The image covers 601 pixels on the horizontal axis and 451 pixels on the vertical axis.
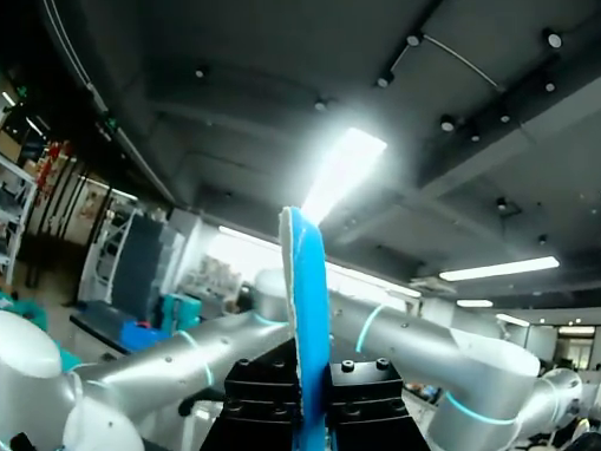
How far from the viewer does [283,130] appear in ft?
9.819

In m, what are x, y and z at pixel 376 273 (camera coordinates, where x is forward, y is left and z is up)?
(5.096, -1.613, -1.007)

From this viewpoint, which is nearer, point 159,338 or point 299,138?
point 159,338

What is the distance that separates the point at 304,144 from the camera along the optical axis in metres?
3.094

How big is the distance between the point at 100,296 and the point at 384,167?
15.536 ft

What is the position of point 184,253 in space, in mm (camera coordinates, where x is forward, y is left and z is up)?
(5248, 2644, -582)

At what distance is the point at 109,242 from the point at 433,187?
4912mm

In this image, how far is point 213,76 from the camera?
2441 mm

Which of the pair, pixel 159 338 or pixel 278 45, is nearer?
pixel 159 338

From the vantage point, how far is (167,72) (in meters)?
2.480

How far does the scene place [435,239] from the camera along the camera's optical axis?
378.6 centimetres

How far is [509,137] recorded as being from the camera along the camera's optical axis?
50.56 inches

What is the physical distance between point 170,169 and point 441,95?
4.435m

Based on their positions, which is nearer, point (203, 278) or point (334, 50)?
point (334, 50)

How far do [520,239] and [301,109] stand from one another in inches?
142.37

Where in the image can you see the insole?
(300, 292)

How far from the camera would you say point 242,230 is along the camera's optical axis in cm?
535.9

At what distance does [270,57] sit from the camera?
6.712 feet
